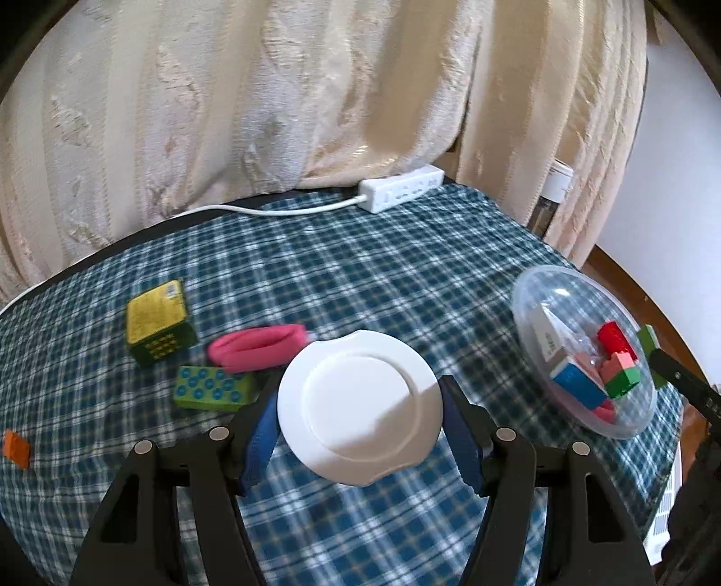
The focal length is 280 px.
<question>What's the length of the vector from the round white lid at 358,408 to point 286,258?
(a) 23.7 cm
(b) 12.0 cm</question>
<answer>a</answer>
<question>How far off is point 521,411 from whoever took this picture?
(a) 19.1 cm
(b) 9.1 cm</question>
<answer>a</answer>
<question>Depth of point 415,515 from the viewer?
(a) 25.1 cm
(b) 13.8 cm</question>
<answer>b</answer>
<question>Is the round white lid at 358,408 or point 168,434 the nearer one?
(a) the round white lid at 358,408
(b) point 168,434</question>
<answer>a</answer>
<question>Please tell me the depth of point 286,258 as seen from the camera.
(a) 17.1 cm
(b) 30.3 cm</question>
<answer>b</answer>
